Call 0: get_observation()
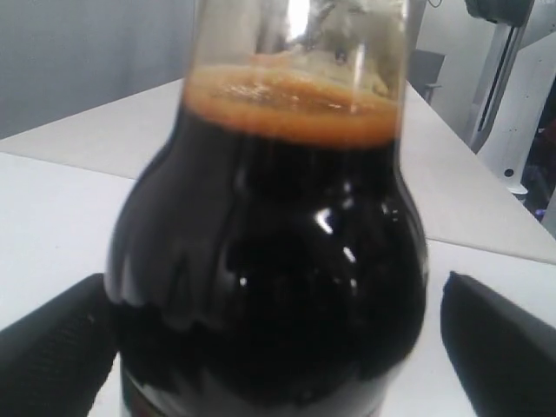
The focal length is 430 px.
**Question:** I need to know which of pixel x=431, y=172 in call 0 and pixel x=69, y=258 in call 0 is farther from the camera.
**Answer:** Pixel x=431, y=172 in call 0 is farther.

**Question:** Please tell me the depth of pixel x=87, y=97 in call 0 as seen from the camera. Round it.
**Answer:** 49 in, roughly.

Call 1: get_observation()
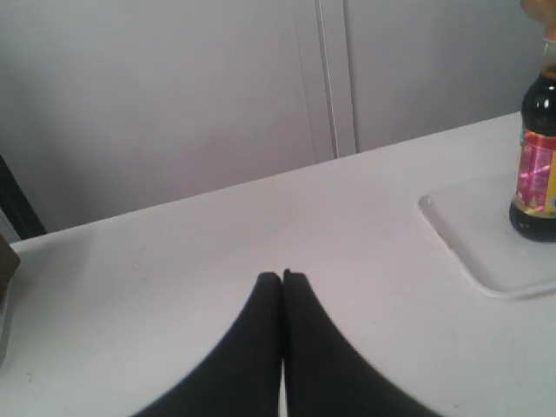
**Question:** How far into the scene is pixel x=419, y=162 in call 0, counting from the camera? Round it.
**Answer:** The depth is 28 in.

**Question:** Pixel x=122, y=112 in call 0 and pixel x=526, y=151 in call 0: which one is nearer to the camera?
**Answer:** That would be pixel x=122, y=112 in call 0.

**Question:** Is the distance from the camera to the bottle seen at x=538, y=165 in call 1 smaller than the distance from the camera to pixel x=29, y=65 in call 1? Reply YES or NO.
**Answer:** YES

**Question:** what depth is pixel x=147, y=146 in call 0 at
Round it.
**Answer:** It's about 23 in away.

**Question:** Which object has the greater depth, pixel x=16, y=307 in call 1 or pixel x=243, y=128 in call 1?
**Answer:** It would be pixel x=243, y=128 in call 1.

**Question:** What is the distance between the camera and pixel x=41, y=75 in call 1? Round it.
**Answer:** That's 36 in.

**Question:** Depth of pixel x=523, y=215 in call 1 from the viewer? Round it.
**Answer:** I'd estimate 18 in.

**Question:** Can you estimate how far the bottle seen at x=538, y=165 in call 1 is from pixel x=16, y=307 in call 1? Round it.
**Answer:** Close to 25 in.

